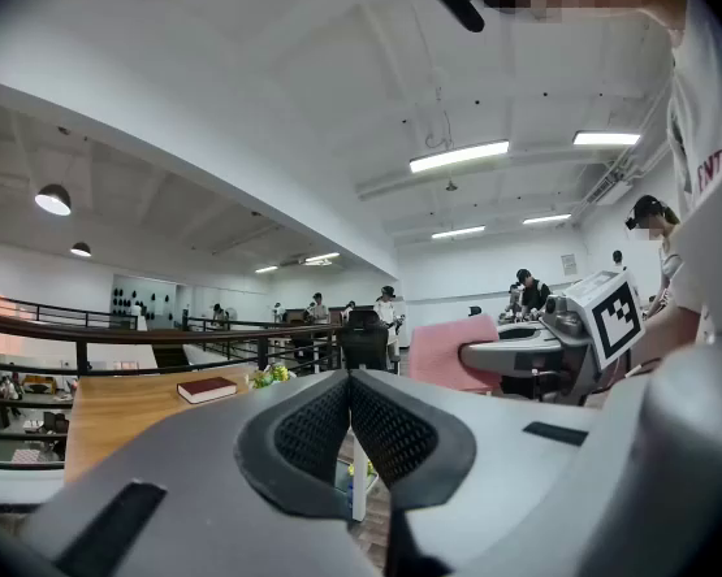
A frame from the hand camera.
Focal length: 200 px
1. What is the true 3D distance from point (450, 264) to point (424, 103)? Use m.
Roughly 4.154 metres in a straight line.
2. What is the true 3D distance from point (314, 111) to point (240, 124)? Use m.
Roughly 1.134 metres in a straight line.
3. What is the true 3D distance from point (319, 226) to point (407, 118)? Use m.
Roughly 1.926 metres in a straight line.
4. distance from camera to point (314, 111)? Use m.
I'd say 1.895 metres.
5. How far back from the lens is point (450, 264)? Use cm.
525.8 centimetres or so.
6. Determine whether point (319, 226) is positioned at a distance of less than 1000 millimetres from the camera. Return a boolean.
False
